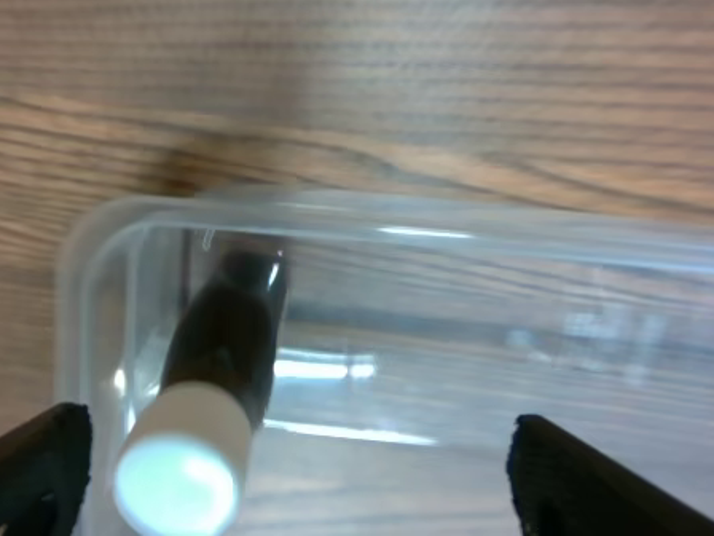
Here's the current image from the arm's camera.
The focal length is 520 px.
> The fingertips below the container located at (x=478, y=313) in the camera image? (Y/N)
Y
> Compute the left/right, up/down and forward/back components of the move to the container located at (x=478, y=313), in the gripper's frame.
right by 8.0 cm, then down by 5.2 cm, then forward by 12.1 cm
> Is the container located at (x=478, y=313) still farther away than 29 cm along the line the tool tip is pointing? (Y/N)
N
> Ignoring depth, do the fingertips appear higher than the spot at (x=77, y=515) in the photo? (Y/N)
Y
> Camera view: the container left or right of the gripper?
right
